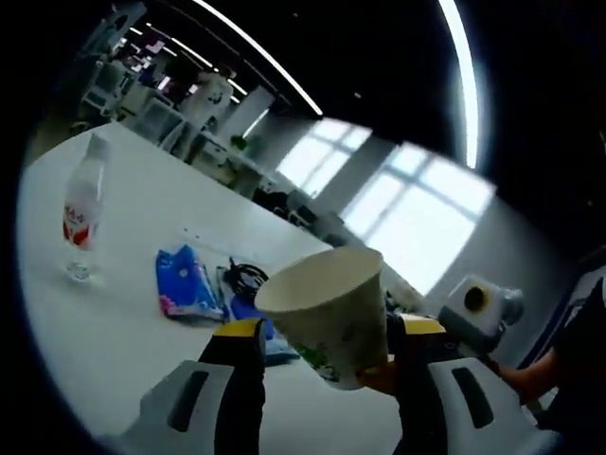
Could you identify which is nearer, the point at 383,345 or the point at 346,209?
the point at 383,345

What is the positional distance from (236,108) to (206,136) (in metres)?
2.89

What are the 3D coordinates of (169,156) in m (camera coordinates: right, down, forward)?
(-0.666, -0.328, 0.623)

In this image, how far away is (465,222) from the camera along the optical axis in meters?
2.07

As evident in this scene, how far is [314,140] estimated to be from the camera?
4.02 m

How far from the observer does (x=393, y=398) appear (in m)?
0.35

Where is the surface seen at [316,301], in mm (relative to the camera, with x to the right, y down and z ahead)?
(-3, 27, 77)

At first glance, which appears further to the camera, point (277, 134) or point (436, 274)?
point (277, 134)

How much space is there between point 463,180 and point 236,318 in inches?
115.77

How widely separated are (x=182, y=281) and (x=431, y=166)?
3.08m

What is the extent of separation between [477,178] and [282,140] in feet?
14.22

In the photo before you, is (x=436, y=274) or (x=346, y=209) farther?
(x=346, y=209)

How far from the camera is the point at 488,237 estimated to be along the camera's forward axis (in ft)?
6.09

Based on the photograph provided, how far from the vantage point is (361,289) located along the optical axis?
79mm

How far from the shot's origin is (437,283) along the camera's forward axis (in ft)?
6.73

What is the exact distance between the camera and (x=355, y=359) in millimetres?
91

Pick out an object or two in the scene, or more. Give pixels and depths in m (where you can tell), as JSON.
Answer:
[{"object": "blue packet", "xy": [187, 283], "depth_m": 0.252}, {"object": "paper cup", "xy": [329, 318], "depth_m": 0.077}, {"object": "water bottle", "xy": [83, 209]}, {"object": "white table", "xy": [84, 331]}]

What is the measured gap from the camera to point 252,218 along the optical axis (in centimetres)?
83.9
